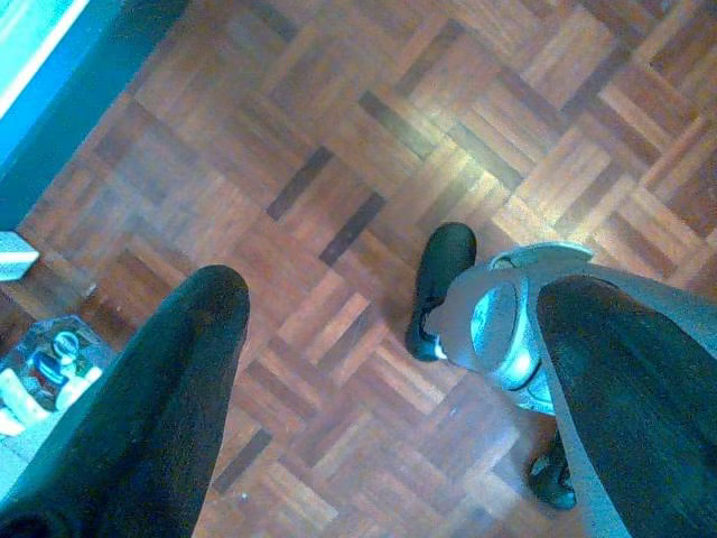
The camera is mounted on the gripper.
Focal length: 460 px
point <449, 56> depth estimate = 0.618 m
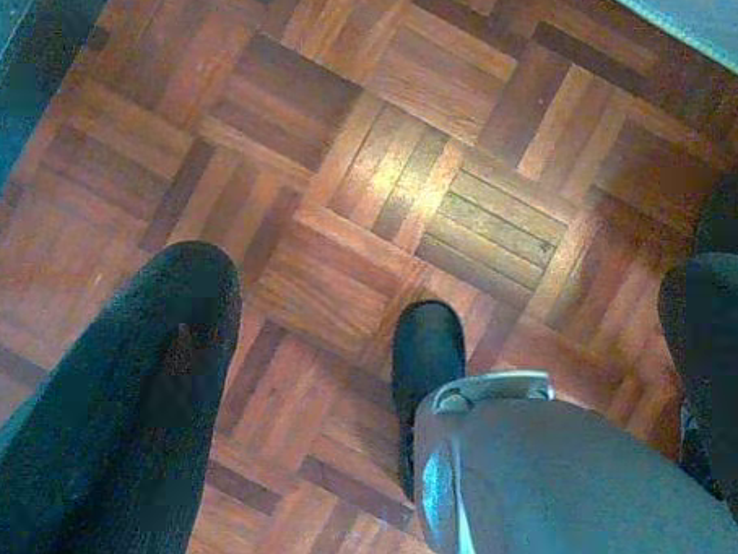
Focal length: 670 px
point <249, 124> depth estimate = 0.646 m
